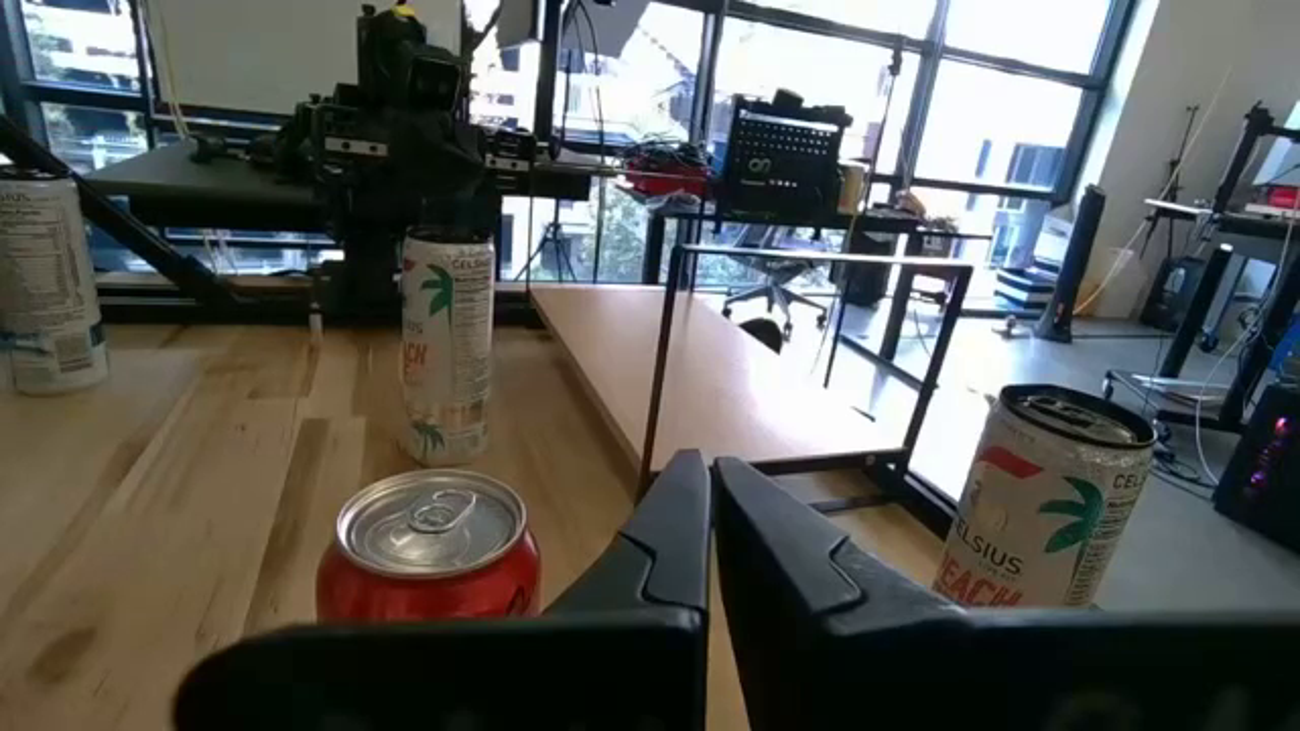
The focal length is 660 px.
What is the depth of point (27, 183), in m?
0.429
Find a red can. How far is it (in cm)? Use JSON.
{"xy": [431, 557], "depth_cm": 18.0}
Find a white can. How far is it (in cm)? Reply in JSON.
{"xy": [449, 267], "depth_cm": 39.9}
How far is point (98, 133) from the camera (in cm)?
278.3
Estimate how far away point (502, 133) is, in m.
0.576
